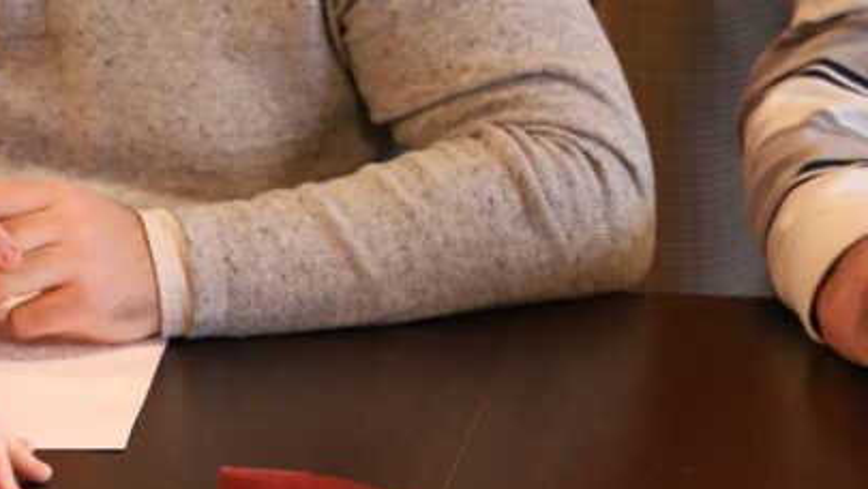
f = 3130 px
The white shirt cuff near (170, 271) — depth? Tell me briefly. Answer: The camera is 6.3 feet from the white shirt cuff near (170, 271).
